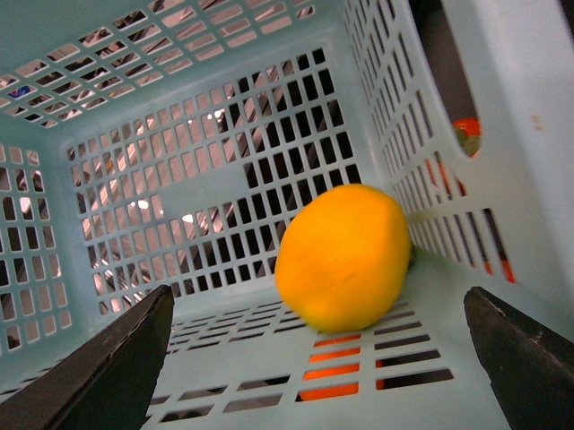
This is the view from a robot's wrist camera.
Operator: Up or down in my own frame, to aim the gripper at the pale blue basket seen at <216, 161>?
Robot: down
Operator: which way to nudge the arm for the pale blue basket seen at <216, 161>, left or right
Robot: left
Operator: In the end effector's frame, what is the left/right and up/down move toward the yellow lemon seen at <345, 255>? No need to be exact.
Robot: right: 21 mm, down: 36 mm
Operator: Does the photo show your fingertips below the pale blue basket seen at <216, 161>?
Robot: yes
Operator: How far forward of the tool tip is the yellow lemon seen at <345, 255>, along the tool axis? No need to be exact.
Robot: ~70 mm
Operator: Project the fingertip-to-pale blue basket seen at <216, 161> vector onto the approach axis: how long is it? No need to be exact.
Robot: ~230 mm
